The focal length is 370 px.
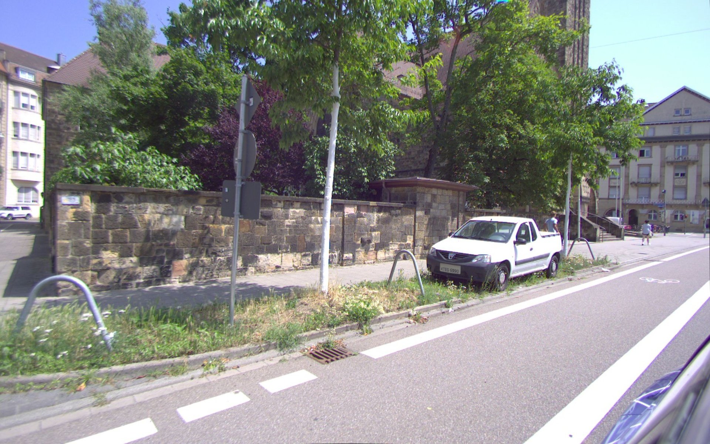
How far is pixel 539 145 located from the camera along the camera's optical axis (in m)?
16.5

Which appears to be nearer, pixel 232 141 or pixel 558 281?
pixel 558 281

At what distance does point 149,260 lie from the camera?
7034 millimetres

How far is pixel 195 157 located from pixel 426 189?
26.6 ft

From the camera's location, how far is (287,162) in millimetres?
13698

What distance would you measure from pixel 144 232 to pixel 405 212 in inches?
297

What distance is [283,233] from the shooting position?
893 cm

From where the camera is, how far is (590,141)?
11.1 metres

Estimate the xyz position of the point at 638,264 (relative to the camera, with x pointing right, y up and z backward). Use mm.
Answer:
(9925, -1545, -12649)

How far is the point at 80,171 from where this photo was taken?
32.6ft

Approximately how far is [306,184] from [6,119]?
51520mm

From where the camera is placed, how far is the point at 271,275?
27.1 ft

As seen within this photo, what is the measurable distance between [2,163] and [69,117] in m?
34.8

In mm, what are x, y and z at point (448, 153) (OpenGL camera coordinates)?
(6078, 3834, -22741)

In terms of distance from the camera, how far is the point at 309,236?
9.44m

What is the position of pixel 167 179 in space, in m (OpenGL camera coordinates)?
(-5.47, 1.10, -11.00)

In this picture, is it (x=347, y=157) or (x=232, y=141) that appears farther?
(x=347, y=157)

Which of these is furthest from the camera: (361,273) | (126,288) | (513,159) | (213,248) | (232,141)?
(513,159)

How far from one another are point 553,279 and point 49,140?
29641 mm

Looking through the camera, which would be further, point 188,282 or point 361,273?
point 361,273

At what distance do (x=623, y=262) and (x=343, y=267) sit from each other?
415 inches

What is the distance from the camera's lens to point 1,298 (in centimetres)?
597

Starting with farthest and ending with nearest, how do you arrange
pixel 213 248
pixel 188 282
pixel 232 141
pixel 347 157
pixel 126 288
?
1. pixel 347 157
2. pixel 232 141
3. pixel 213 248
4. pixel 188 282
5. pixel 126 288
